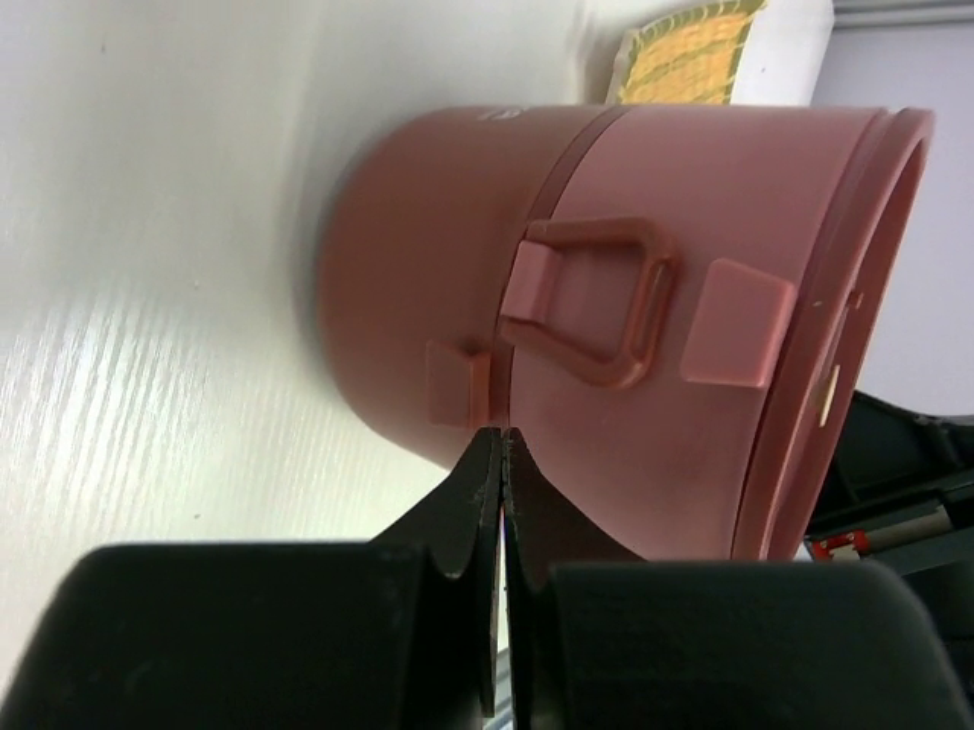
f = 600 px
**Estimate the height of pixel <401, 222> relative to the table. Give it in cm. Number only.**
4.3

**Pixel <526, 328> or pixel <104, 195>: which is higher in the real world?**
pixel <526, 328>

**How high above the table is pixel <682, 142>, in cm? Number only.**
12.3

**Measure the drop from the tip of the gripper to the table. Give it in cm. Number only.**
10.4

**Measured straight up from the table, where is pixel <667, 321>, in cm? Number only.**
13.6

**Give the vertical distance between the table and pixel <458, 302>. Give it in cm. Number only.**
7.6

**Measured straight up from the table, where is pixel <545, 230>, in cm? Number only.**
10.1

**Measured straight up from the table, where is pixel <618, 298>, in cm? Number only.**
12.4

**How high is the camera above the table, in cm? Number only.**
18.0

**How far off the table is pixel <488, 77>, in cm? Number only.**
0.0

